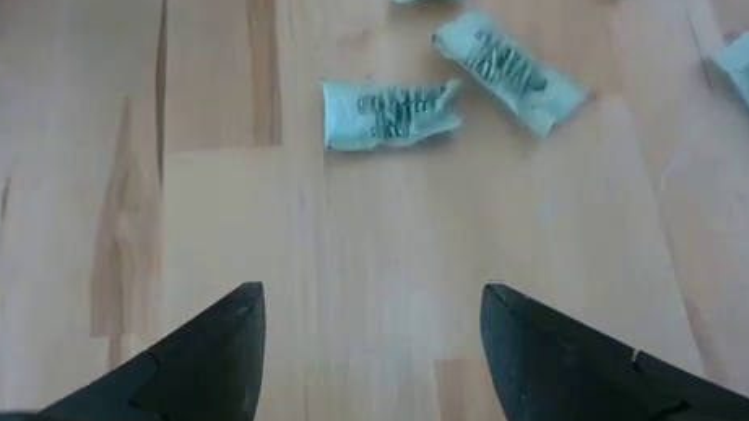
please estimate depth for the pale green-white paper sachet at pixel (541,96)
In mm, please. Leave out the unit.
193

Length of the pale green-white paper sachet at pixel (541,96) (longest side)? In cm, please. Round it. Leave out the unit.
6

